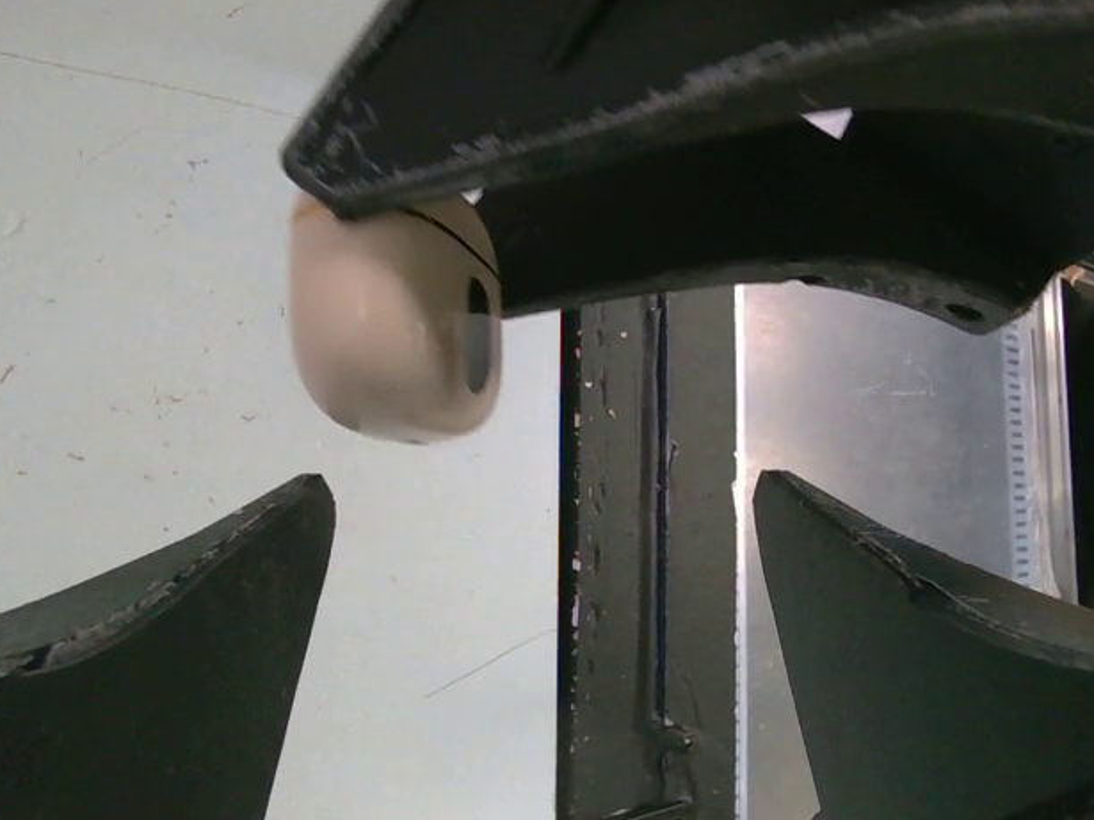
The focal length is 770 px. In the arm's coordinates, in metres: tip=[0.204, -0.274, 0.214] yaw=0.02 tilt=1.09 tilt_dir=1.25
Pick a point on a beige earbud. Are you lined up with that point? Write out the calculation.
Beige earbud: pixel (394, 269)
Where the gripper would land, going straight down: (279, 490)
Offset right in the image ≈ -0.042 m, ignoring height (the point only appears right of the landing spot because of the viewpoint)
Offset up in the image ≈ 0.030 m
Image right, in the arm's axes = (cos(yaw), sin(yaw)) = (cos(0.02), sin(0.02)) = (1.000, 0.020)
Image up, in the arm's axes = (-sin(yaw), cos(yaw)) = (-0.020, 1.000)
Move = offset right × image right + offset up × image up = -0.042 × (1.000, 0.020) + 0.030 × (-0.020, 1.000) = (-0.043, 0.029) m
New position = tip + move = (0.204, -0.274) + (-0.043, 0.029) = (0.161, -0.245) m
Length of the move = √((-0.043)² + 0.029²) = 0.052 m
Lined up (within 0.02 m)? 0.052 ≥ 0.02, so no
